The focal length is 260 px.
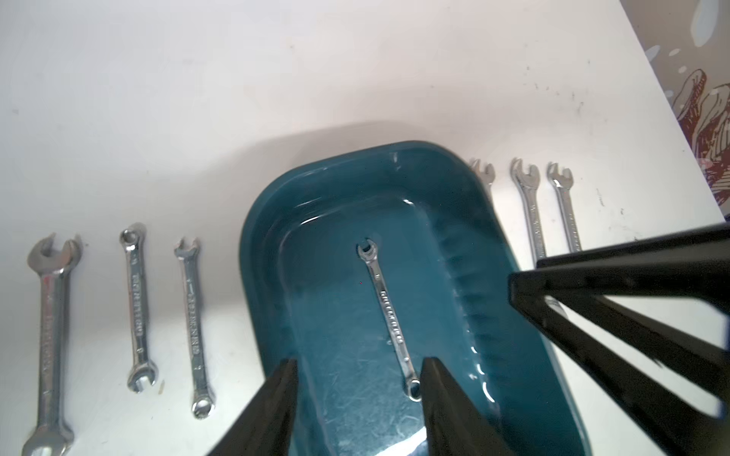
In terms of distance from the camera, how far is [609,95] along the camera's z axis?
0.35 metres

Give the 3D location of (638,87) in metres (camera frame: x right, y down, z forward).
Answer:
(0.408, -0.188, 0.375)

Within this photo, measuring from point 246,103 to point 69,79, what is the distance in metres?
0.12

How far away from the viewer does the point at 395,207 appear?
0.23m

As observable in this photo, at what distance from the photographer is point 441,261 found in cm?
22.5

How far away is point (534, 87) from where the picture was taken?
1.032ft

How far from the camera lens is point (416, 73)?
10.75 inches

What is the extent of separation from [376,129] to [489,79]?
0.532 ft

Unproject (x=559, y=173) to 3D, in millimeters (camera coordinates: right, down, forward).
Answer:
(224, -53, 290)

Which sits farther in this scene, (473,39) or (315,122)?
(473,39)

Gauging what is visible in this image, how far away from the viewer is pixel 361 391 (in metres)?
0.18

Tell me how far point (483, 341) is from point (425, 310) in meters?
0.05

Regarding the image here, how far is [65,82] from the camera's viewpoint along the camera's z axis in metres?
0.19

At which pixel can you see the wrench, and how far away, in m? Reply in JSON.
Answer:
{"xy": [388, 312], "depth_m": 0.203}

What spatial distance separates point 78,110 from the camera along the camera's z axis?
187 millimetres

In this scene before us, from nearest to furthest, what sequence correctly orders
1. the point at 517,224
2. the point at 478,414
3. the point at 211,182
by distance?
the point at 478,414
the point at 211,182
the point at 517,224

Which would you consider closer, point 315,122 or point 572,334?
point 572,334

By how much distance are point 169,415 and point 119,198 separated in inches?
5.55
